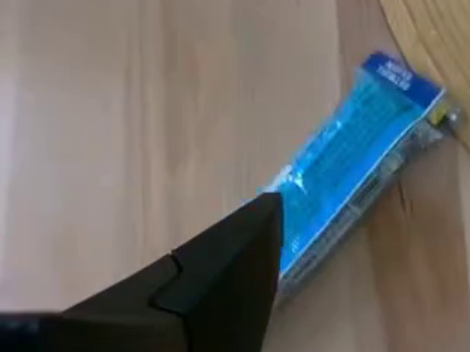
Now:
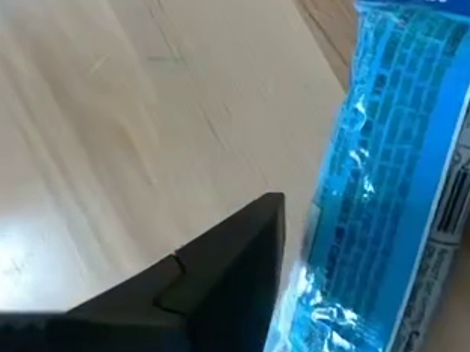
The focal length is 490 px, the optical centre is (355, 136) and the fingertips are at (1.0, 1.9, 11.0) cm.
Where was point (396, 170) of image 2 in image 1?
[344, 161]
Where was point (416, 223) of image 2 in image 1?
[343, 193]
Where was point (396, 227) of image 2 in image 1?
[332, 191]
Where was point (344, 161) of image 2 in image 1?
[317, 148]
